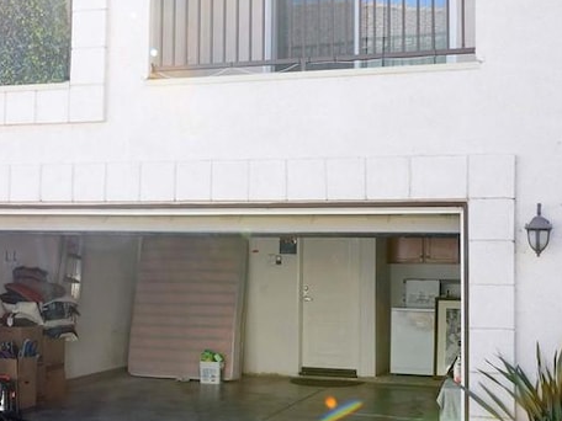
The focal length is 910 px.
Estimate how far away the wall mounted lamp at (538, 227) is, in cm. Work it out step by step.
Edges: (538, 203), (539, 257)
Actual span ≈ 35.8 cm
Span in pixels = √((539 − 538)² + (257 − 203)²) = 54 px
Depth = focal length × actual span ÷ span in pixels = 910 × 35.8 ÷ 54 = 603.3 cm
